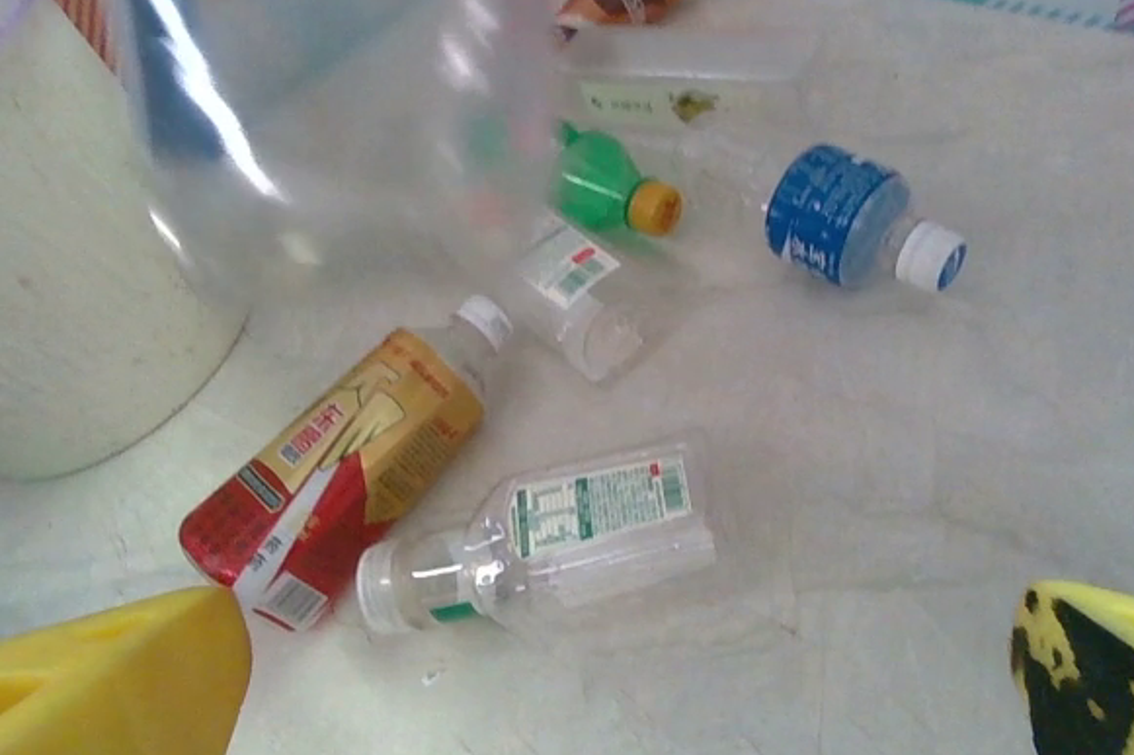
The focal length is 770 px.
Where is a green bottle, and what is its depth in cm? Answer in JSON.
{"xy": [606, 192], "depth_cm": 43.8}
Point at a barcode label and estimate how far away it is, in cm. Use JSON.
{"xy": [297, 601], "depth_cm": 34.1}
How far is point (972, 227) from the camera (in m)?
0.411
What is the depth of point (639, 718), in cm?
30.8
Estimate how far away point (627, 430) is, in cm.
39.0
